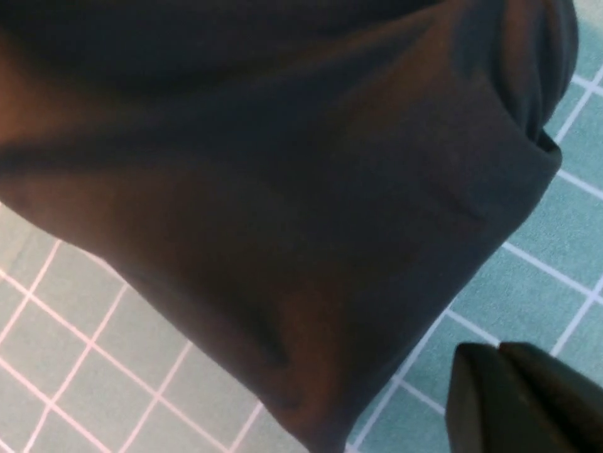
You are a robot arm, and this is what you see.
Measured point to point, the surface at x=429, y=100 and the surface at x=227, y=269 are 122 millimetres apart.
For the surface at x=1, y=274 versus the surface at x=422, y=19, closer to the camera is the surface at x=422, y=19.
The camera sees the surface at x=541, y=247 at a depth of 261 millimetres.
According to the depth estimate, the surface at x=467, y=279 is 259 millimetres from the camera.
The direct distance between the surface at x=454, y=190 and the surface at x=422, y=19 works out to 75 millimetres.
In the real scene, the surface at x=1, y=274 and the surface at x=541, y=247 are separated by 299 millimetres, point to point.
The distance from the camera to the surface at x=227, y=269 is 277 millimetres.
